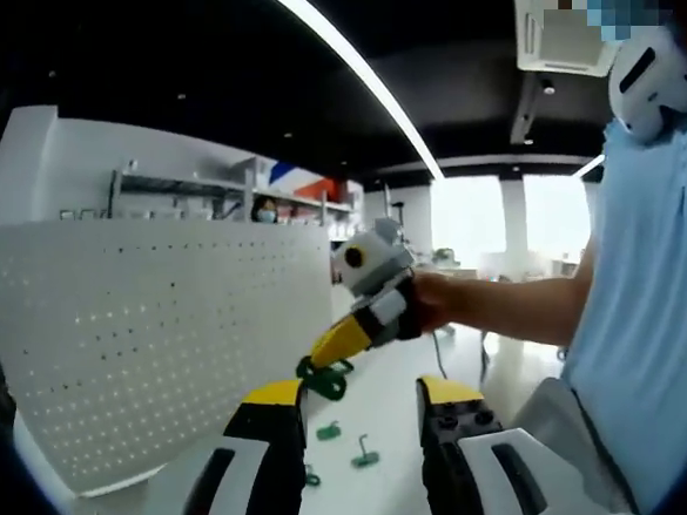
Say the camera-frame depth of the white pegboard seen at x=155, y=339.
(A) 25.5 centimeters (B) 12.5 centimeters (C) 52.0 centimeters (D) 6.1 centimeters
A

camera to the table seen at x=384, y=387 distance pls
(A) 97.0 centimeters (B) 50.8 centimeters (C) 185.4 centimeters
B

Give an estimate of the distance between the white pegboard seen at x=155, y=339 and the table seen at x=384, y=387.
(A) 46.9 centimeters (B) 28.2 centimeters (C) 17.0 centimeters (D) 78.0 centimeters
A

